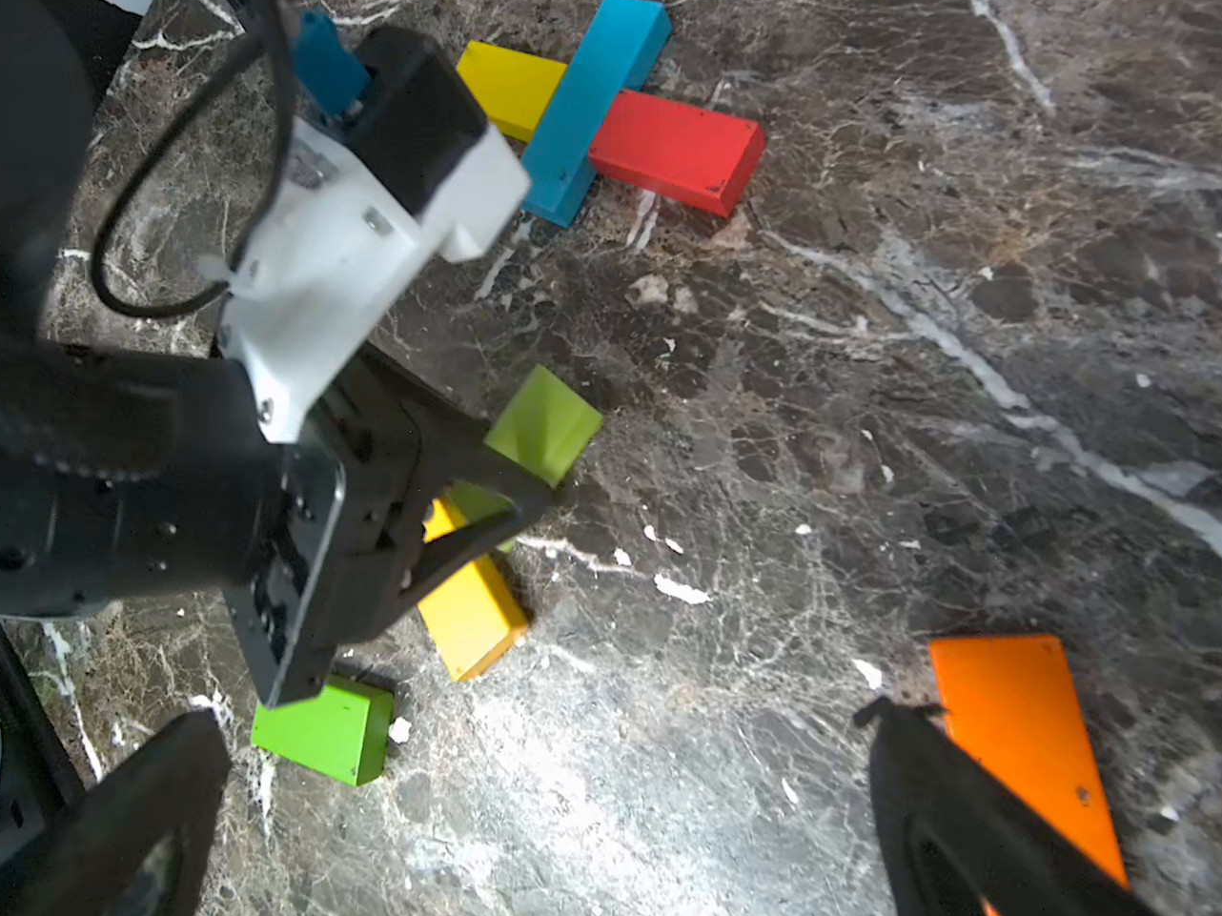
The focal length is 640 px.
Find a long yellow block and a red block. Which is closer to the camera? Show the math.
Long yellow block: pixel (514, 81), depth ~ 28.4 cm
Red block: pixel (685, 152), depth ~ 23.7 cm
Compare the depths: 23.7 < 28.4
Closer: red block
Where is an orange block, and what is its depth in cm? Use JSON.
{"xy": [1003, 677], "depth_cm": 16.1}
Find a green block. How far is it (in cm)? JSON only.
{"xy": [329, 732], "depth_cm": 25.0}
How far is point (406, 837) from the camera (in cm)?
24.1
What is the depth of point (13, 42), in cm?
8.6
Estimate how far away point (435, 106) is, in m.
0.146
